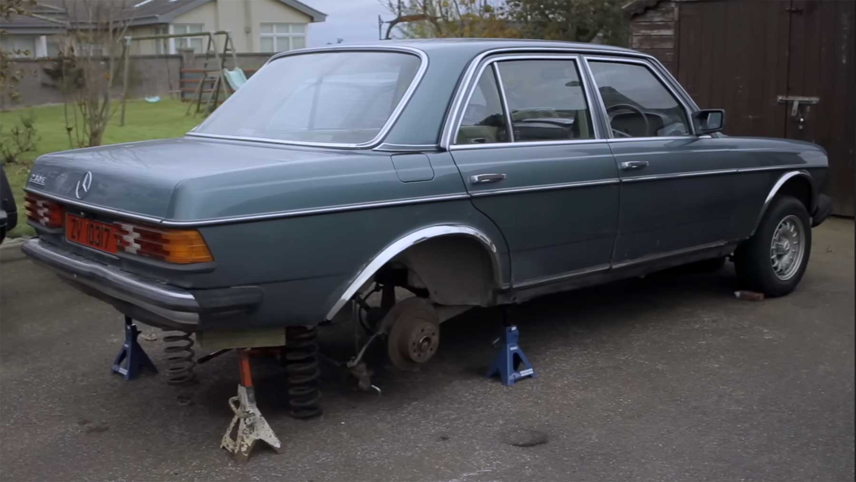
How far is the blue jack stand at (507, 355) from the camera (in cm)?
479.3
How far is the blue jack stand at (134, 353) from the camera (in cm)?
495.7
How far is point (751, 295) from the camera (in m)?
6.301
